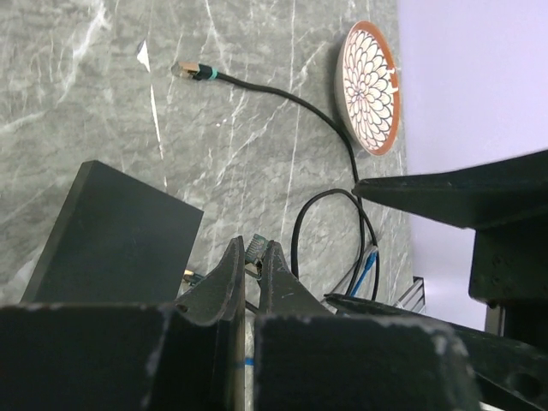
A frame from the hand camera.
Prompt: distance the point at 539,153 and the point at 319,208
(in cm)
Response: I get 34.6 cm.

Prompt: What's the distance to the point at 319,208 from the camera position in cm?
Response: Looks like 48.0 cm.

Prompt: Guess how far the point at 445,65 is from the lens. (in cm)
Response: It's 69.7 cm away.

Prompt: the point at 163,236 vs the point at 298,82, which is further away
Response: the point at 298,82

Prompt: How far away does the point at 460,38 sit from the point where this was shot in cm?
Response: I'd estimate 67.1 cm.

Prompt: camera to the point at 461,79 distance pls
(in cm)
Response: The point at 461,79 sits about 68.2 cm away.

